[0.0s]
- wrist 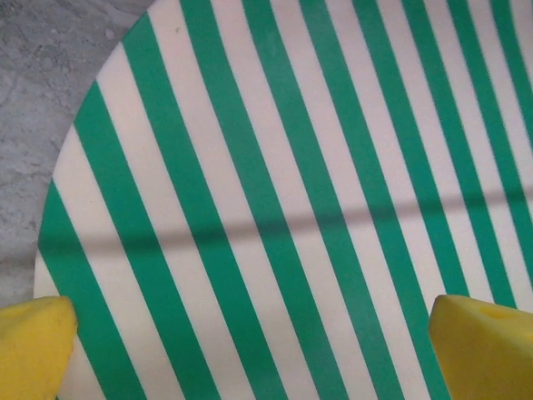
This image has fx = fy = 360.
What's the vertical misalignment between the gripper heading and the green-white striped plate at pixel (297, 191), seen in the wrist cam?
Up 18 millimeters.
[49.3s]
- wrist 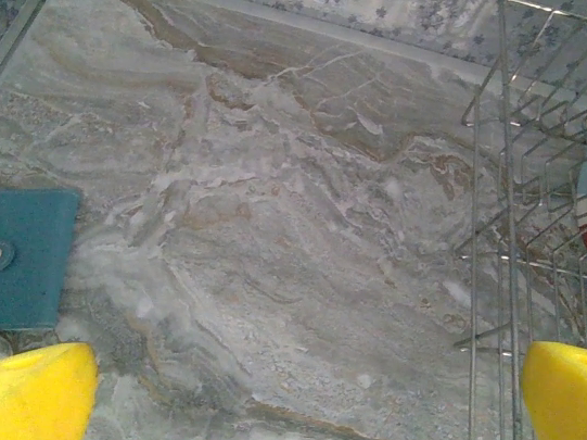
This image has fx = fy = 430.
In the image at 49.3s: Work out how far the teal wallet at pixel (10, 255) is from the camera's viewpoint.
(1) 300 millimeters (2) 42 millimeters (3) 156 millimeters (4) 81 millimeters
(1) 300 millimeters
